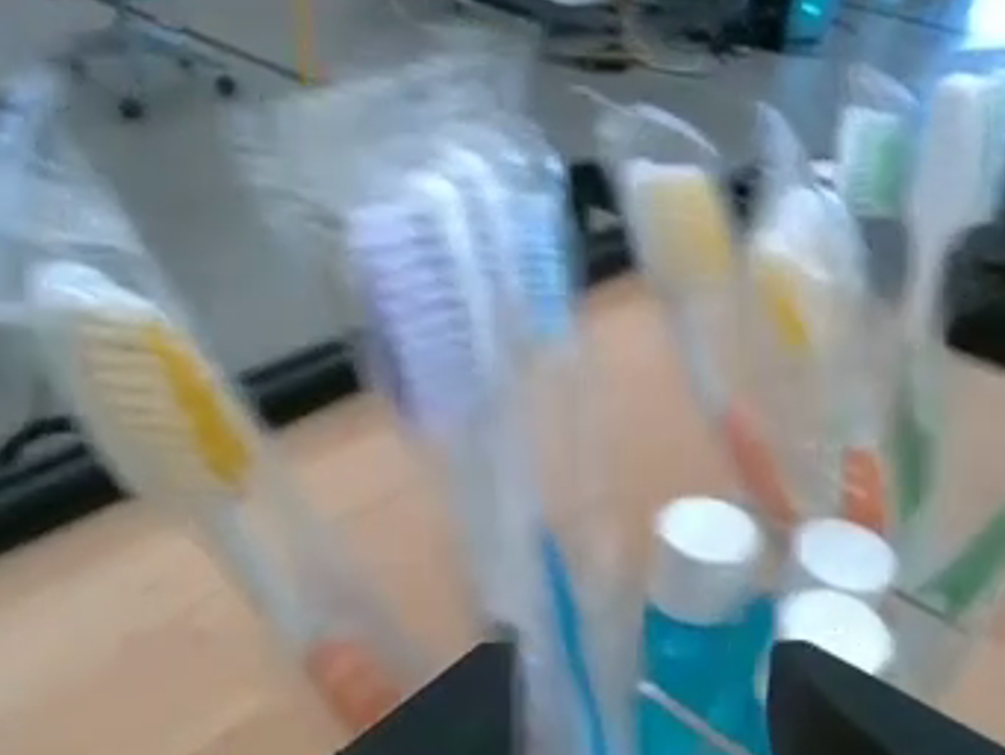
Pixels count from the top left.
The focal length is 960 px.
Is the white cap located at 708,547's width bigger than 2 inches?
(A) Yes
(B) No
B

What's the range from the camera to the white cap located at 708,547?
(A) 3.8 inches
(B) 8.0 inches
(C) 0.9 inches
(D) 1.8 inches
B

